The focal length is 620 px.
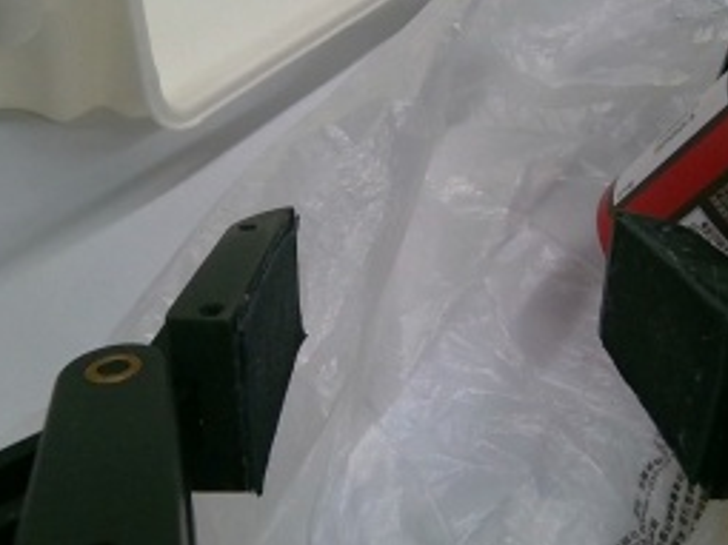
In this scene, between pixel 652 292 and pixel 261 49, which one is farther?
pixel 261 49

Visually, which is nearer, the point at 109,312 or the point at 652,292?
the point at 652,292

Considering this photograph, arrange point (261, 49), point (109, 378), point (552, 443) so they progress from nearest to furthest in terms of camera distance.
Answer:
point (109, 378) → point (552, 443) → point (261, 49)

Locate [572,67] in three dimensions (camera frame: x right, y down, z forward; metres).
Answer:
(0.084, -0.083, 0.243)

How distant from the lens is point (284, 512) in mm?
166

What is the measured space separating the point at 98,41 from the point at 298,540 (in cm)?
13.7

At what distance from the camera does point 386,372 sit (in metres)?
0.193

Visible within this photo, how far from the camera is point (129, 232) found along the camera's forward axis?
0.185m

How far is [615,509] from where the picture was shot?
200mm

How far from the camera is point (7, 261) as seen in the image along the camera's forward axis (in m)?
0.170

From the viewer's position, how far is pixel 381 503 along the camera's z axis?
0.175 m

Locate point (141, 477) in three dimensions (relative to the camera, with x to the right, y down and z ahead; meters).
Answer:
(-0.019, 0.018, 0.056)

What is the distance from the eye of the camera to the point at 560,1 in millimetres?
234

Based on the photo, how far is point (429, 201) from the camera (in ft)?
0.740

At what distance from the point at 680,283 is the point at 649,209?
0.097 meters

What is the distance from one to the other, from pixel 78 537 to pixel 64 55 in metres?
0.142

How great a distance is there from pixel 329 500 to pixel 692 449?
0.112 metres

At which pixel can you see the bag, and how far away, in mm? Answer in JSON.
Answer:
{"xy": [472, 192], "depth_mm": 234}
